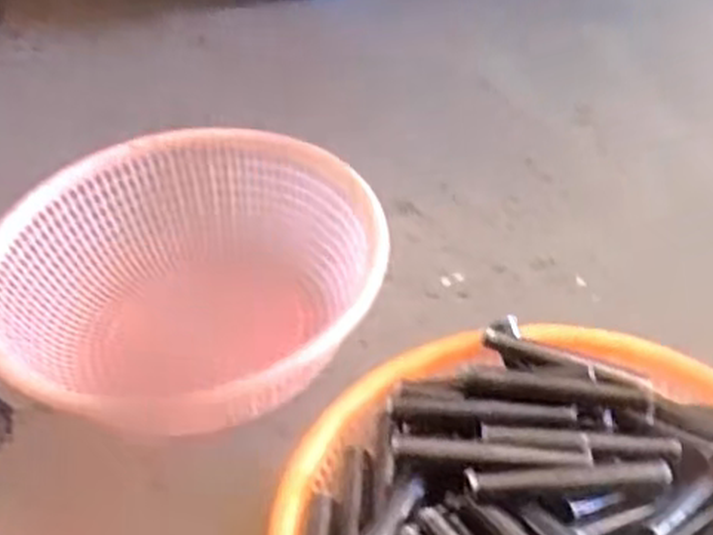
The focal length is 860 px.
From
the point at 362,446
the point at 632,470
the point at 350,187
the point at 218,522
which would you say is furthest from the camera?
the point at 350,187

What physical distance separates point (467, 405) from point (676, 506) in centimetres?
17.3

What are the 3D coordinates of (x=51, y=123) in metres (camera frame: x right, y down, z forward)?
(-0.482, -0.220, 1.403)

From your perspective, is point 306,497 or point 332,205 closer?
point 306,497

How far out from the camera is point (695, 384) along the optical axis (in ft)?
2.313

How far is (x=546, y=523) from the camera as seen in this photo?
589mm

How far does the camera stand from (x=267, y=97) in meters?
1.498

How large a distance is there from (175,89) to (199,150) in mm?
487

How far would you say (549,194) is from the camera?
1092 millimetres

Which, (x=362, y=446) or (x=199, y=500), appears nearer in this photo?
(x=362, y=446)

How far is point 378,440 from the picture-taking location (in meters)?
0.708

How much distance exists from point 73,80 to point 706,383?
112.6 centimetres

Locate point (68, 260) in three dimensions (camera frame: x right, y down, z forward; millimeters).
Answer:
(-317, -4, 963)

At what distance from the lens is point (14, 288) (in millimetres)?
885

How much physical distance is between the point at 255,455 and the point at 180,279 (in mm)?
262

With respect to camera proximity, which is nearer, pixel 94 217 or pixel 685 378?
pixel 685 378

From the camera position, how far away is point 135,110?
1.440 m

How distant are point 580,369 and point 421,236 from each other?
39.3cm

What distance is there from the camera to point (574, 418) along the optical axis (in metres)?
0.662

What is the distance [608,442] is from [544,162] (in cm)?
57.2

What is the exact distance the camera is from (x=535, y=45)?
133.7 cm

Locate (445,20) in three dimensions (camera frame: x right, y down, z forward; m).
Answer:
(0.144, -0.387, 1.425)

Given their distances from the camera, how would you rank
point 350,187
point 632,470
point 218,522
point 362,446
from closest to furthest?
point 632,470, point 362,446, point 218,522, point 350,187
